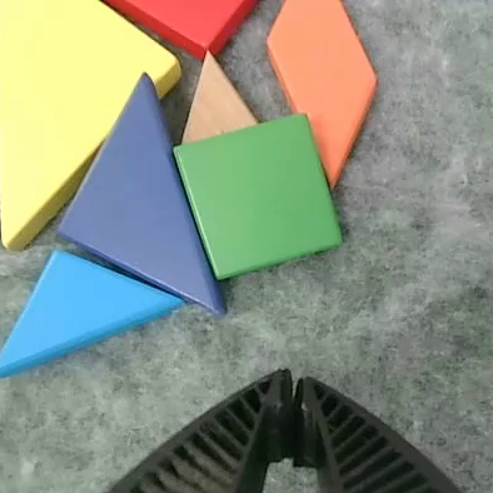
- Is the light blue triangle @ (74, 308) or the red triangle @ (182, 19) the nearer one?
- the light blue triangle
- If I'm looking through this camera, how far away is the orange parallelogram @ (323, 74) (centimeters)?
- 15.8 centimeters
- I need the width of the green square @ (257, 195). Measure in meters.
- 0.035 meters
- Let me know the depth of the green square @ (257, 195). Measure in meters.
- 0.147 meters
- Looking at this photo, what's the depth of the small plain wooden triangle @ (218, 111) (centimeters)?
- 15.5 centimeters
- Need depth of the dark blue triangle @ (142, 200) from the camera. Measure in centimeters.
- 14.6 centimeters
